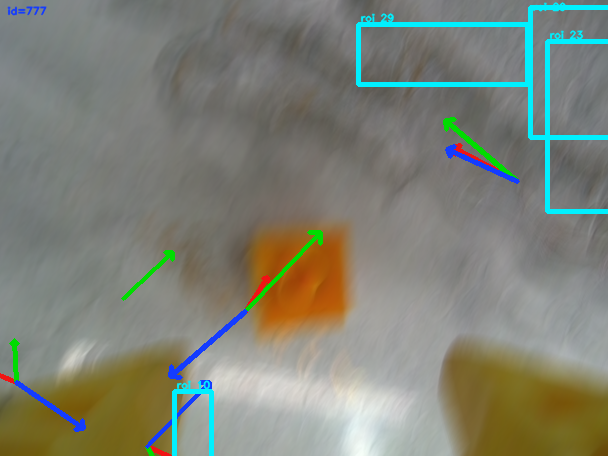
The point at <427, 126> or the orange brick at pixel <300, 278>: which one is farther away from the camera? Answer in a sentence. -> The point at <427, 126> sits farther back.
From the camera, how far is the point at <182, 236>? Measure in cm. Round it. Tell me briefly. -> 14 centimeters or so.
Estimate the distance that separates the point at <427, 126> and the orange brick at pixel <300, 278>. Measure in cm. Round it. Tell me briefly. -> ~8 centimeters
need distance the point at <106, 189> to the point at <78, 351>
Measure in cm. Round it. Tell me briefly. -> Roughly 6 centimeters in a straight line.
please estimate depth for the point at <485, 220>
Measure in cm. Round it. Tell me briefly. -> Roughly 16 centimeters.
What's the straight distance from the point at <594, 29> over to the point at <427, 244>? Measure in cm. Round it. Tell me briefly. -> Close to 13 centimeters.
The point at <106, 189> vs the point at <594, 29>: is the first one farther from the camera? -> no
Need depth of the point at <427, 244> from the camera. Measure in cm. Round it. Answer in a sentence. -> The camera is 16 centimeters from the point at <427, 244>.
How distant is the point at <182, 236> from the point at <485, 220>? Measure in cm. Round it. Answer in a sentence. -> I get 13 centimeters.
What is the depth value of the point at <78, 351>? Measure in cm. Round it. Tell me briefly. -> About 13 centimeters from the camera.
